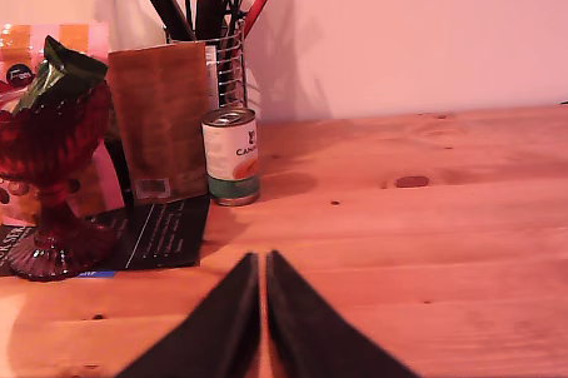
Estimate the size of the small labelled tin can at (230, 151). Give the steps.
Actual size ≈ 9.5 cm
Edge pixels: (228, 107), (234, 204)
Size in the image = sqrt((234 - 228)^2 + (204 - 107)^2) = 97 px
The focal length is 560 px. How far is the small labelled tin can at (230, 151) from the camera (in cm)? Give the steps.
Depth = focal length * actual size / size in the image = 560 * 9.5 / 97 = 54.8 cm
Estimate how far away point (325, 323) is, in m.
0.095
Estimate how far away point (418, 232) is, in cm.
45.1
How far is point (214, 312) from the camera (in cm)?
10.0
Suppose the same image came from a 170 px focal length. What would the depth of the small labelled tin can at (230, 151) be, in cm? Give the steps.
Depth = focal length * actual size / size in the image = 170 * 9.5 / 97 = 16.6 cm
